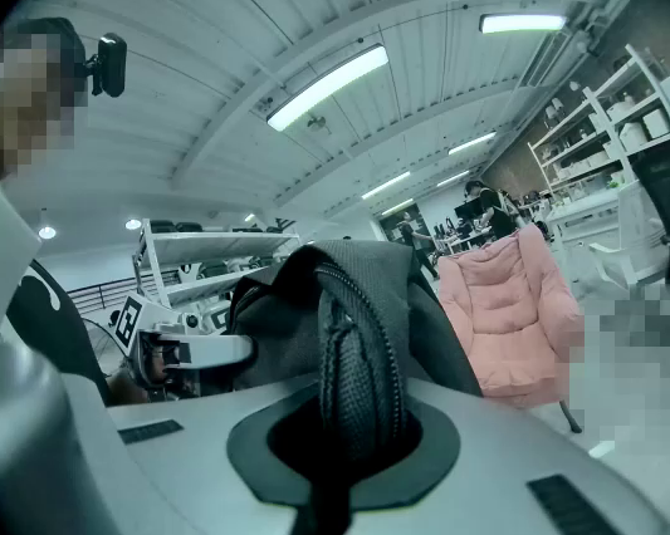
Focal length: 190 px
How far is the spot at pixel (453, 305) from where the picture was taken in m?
0.95 m.

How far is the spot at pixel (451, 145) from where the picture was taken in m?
3.80 m.

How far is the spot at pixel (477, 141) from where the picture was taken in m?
3.11 m.

